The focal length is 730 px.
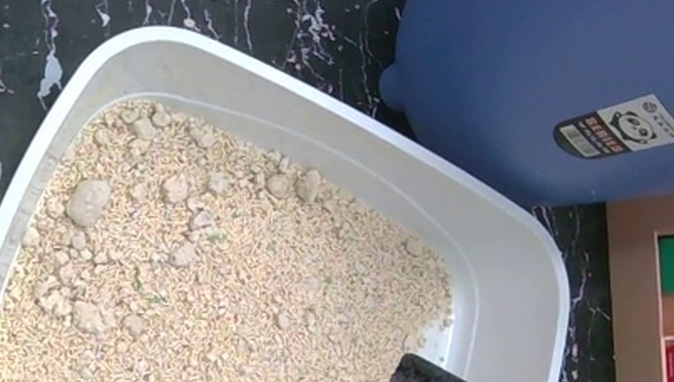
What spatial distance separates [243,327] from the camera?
0.46 meters

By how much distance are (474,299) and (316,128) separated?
18.7cm

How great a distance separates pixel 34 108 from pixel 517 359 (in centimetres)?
36.0

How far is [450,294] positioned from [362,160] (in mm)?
139

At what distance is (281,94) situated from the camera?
0.43m

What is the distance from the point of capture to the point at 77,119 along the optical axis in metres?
0.41

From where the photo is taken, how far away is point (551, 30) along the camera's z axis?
15.97 inches

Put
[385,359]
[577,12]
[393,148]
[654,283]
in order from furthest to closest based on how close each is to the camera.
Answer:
[654,283] → [385,359] → [393,148] → [577,12]

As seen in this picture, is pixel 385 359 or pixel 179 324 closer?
pixel 179 324

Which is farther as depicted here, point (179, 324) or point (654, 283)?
point (654, 283)

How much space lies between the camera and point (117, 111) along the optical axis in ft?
1.44

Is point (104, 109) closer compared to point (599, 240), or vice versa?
point (104, 109)

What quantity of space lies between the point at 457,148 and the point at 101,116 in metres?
0.23

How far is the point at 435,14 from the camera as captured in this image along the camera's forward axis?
48.7 cm

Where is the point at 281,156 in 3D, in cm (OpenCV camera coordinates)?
(-3.8, -2.3, 49.5)

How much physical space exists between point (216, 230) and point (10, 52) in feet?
0.55

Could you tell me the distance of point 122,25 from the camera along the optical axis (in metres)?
0.47

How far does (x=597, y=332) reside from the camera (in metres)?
0.63

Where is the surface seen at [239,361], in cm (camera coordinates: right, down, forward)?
(-6.1, 10.8, 45.1)

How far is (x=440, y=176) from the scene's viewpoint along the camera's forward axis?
480 mm

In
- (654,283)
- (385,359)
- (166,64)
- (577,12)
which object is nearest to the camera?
(577,12)

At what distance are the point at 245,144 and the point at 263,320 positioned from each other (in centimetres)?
11.7

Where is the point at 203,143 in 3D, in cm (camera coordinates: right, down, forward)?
(-8.6, -3.1, 46.5)
